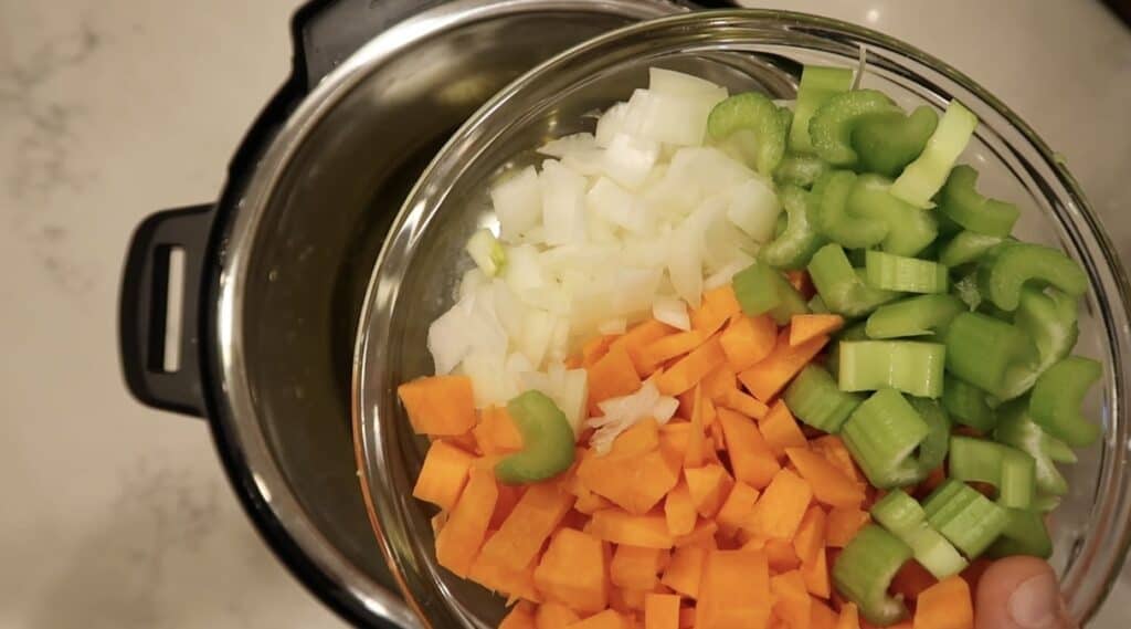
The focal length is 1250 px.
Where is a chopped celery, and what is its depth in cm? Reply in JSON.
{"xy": [892, 367], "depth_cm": 34.9}
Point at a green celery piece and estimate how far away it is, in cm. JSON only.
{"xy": [937, 157], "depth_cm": 34.9}
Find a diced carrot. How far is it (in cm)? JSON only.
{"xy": [467, 524], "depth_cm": 36.1}
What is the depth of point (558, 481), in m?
0.36
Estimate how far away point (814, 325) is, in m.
0.35
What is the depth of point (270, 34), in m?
0.47
